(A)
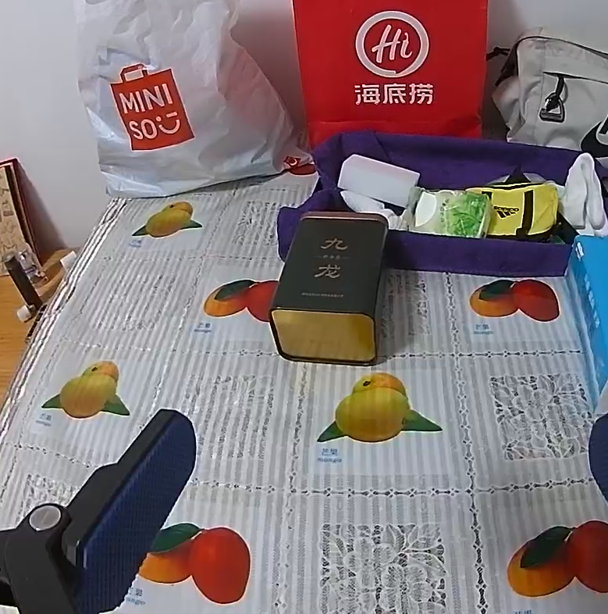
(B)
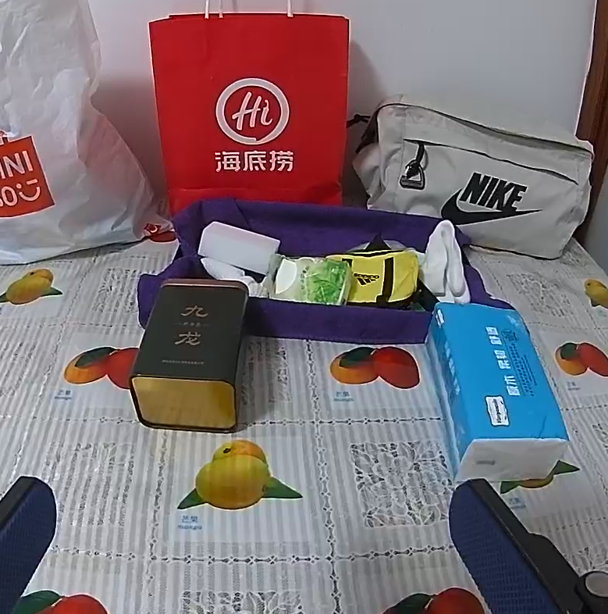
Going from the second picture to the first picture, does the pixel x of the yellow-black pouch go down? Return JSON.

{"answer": "no"}

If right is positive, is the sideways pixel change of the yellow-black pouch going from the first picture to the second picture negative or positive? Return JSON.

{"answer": "negative"}

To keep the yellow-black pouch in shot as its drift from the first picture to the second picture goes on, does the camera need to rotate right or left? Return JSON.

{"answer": "left"}

